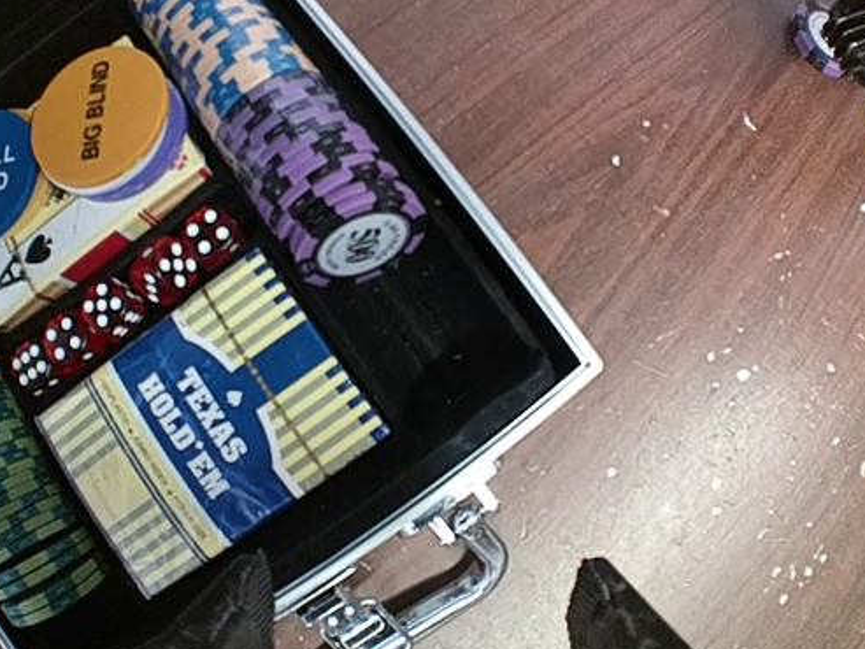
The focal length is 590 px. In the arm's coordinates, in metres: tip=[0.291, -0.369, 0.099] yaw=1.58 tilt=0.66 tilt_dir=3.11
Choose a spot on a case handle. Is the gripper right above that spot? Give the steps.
Case handle: pixel (371, 639)
Spot straight below the gripper: (414, 534)
Error right in the picture ≈ -0.012 m
Error up in the picture ≈ -0.037 m
Picture right, in the arm's axes = (cos(yaw), sin(yaw)) = (cos(1.58), sin(1.58)) = (-0.009, 1.000)
Picture up, in the arm's axes = (-sin(yaw), cos(yaw)) = (-1.000, -0.009)
Move = error right * picture right + error up * picture up = -0.012 * (-0.009, 1.000) + (-0.037) * (-1.000, -0.009) = (0.037, -0.012) m
New position = tip + move = (0.291, -0.369) + (0.037, -0.012) = (0.328, -0.381) m
Distance to move = sqrt(0.037^2 + (-0.012)^2) = 0.039 m
Lined up (within 0.02 m)? 0.039 >= 0.02, so no
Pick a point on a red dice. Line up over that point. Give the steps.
Red dice: pixel (214, 235)
Spot straight below the gripper: (414, 534)
Error right in the picture ≈ -0.061 m
Error up in the picture ≈ 0.084 m
Picture right, in the arm's axes = (cos(yaw), sin(yaw)) = (cos(1.58), sin(1.58)) = (-0.009, 1.000)
Picture up, in the arm's axes = (-sin(yaw), cos(yaw)) = (-1.000, -0.009)
Move = error right * picture right + error up * picture up = -0.061 * (-0.009, 1.000) + 0.084 * (-1.000, -0.009) = (-0.083, -0.062) m
New position = tip + move = (0.291, -0.369) + (-0.083, -0.062) = (0.208, -0.431) m
Distance to move = sqrt((-0.083)^2 + (-0.062)^2) = 0.104 m
Lined up already (within 0.02 m)? 0.104 >= 0.02, so no
